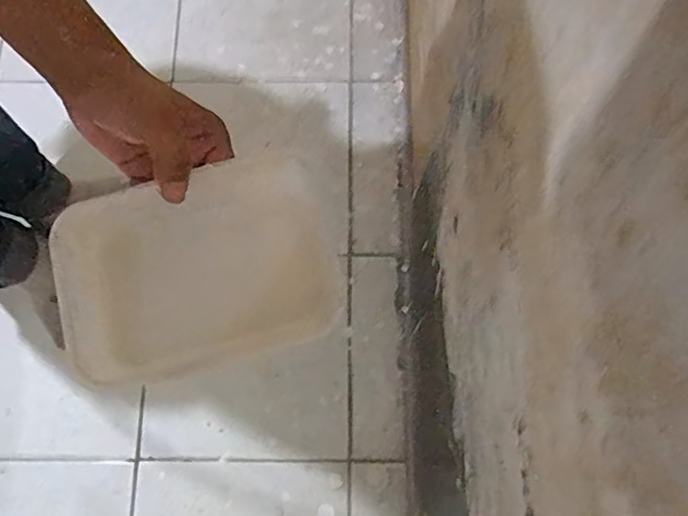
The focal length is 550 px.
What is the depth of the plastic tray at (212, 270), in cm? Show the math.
Edges: (58, 307), (327, 231)
Physical span ≈ 18.2 cm
Apparent span = √((327 − 58)² + (307 − 231)²) = 280 px
Distance from the camera = focal length × physical span ÷ apparent span = 550 × 18.2 ÷ 280 = 35.8 cm
